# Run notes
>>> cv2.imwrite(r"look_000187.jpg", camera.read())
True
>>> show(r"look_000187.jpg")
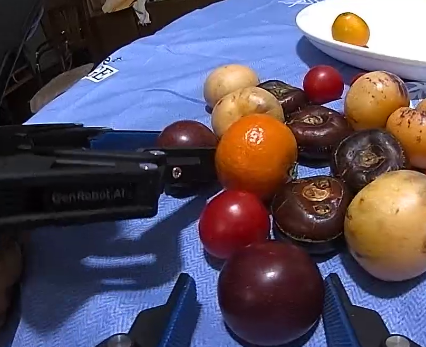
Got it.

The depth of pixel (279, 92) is 22.4 cm.
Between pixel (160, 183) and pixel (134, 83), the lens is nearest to pixel (160, 183).
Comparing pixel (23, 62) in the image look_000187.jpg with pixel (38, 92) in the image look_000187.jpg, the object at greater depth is pixel (23, 62) in the image look_000187.jpg.
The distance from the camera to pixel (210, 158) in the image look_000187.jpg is 17.1 cm.
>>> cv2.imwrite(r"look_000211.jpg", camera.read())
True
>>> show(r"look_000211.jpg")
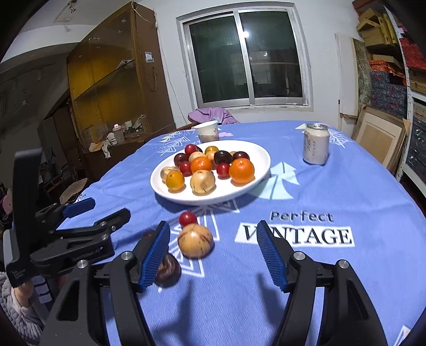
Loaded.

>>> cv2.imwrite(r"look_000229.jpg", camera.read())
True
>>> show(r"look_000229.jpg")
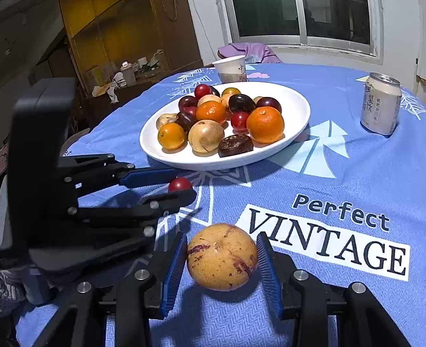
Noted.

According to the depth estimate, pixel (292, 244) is 14.6 cm from the camera.
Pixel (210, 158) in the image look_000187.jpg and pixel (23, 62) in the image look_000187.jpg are 337.3 cm apart.
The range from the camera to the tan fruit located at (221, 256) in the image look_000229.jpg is 10.1 cm.
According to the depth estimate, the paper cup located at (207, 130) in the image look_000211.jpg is 45.5 cm from the camera.
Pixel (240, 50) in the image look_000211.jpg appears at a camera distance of 119.2 cm.
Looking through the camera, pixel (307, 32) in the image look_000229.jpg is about 107.3 cm away.
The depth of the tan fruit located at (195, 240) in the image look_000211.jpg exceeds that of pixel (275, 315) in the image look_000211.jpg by 7.2 cm.
